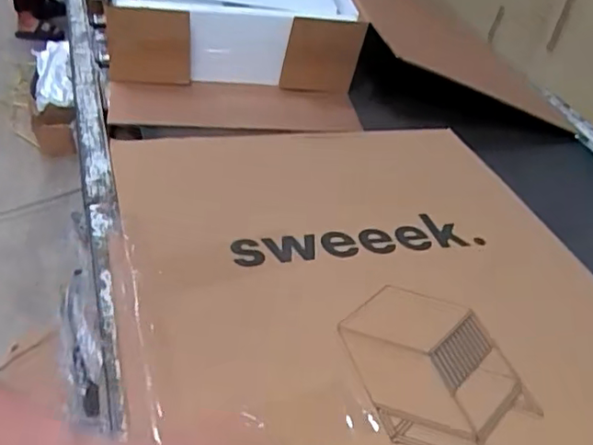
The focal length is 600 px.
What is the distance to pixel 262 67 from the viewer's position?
3.796 feet

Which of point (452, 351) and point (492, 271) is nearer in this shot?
point (452, 351)

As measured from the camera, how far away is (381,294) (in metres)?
0.578

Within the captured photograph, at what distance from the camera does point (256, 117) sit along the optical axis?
1.142 meters

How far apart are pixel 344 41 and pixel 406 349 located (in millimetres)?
743

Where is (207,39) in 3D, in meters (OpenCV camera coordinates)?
(-0.171, -0.350, 1.108)

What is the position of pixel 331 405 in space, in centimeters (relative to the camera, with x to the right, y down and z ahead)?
(2.5, 13.8, 46.7)

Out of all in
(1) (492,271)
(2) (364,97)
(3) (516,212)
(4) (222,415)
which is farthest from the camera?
(2) (364,97)

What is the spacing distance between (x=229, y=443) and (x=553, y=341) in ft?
1.061

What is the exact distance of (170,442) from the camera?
0.410m

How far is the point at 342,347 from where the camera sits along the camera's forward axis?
0.522 metres

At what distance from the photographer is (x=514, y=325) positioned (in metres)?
0.578

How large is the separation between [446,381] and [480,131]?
2.617ft

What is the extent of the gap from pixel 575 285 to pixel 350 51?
646 millimetres

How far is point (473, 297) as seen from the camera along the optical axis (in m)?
0.595

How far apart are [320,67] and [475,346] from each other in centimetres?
74.4

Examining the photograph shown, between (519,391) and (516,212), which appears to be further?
(516,212)

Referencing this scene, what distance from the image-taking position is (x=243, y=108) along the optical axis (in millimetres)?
1151

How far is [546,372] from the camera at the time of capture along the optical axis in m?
0.538

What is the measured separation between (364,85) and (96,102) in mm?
526

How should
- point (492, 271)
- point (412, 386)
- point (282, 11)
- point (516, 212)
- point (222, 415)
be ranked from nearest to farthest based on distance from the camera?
point (222, 415)
point (412, 386)
point (492, 271)
point (516, 212)
point (282, 11)

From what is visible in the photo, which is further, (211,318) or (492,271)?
(492,271)

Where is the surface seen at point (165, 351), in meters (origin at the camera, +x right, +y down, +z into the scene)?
(-0.108, 0.105, 0.485)
